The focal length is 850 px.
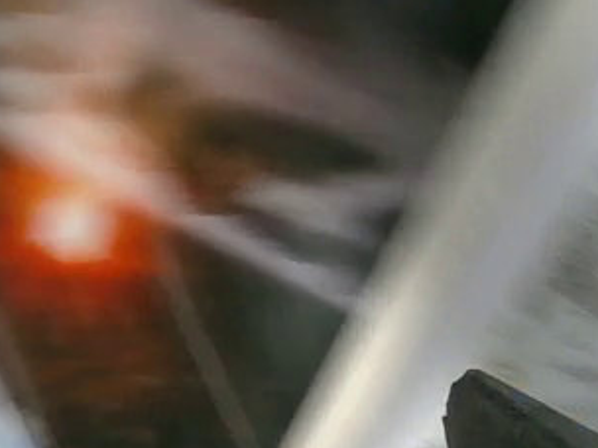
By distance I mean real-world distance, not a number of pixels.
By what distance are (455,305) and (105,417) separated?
0.553 feet

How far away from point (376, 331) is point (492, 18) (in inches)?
5.05

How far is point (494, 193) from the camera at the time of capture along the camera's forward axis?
13.15 inches

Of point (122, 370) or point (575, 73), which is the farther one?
point (122, 370)

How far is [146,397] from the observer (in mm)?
382

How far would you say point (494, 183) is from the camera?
33.3cm

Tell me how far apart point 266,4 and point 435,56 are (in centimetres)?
6.7

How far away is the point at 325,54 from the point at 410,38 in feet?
0.105

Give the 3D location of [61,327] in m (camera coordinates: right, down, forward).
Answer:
(-0.110, 0.048, 0.383)

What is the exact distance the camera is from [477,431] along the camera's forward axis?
0.439ft

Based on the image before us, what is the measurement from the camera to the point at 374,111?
0.336 meters

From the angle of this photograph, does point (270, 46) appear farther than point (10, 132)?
No

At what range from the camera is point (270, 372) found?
36.8 centimetres

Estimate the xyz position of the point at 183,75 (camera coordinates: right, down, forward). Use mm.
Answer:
(-48, -60, 347)

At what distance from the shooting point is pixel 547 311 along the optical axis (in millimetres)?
340

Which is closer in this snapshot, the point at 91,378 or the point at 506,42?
the point at 506,42

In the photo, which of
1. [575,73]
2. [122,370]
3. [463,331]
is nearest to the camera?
[575,73]

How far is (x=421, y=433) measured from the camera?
1.182 ft

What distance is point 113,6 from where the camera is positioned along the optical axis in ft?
1.137

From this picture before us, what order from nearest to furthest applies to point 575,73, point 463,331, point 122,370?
point 575,73 < point 463,331 < point 122,370

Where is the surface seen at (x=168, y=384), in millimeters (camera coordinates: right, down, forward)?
(-60, 73, 378)

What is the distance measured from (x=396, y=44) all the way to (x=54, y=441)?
0.790 feet

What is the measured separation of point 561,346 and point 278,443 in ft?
0.412
